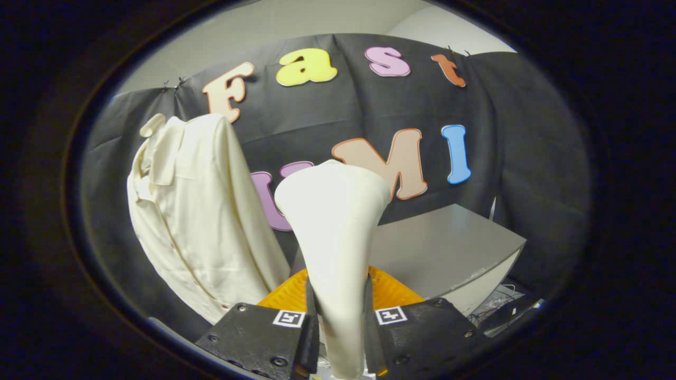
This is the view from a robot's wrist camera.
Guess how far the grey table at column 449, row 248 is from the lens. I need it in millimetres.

319 millimeters

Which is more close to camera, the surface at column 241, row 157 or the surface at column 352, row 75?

The surface at column 241, row 157

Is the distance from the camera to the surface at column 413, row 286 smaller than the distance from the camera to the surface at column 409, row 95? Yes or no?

Yes

